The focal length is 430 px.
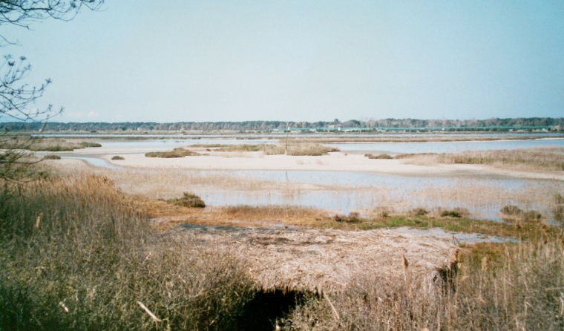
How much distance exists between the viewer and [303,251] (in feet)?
26.4

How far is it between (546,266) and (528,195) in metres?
17.0

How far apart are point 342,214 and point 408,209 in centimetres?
301

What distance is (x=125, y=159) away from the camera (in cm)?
4556

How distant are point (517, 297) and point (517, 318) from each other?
450 millimetres

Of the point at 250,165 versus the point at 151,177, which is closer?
the point at 151,177

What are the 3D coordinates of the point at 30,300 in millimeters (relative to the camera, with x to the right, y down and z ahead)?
(-2779, 1494, 4785)

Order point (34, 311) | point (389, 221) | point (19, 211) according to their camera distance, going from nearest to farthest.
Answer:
point (34, 311) < point (19, 211) < point (389, 221)

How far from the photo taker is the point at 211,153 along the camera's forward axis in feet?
174

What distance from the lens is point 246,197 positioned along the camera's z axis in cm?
2244

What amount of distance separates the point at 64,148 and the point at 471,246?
5832 cm

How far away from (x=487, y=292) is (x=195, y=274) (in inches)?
168

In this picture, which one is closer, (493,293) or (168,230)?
(493,293)

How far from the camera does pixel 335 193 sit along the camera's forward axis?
78.6 ft

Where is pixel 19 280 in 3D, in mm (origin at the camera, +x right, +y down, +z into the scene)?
(-3076, 1353, 5086)

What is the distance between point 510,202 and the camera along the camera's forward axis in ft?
66.2

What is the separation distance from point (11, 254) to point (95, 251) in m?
1.15

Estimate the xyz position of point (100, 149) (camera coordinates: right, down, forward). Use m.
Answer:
(-25.99, -2.28, 62.12)

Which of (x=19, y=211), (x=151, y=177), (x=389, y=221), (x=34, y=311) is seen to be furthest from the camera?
(x=151, y=177)

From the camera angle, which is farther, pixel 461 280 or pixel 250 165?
pixel 250 165

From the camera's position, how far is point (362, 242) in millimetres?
8461

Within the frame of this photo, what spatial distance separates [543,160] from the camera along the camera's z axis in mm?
36469

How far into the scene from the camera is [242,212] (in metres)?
17.7
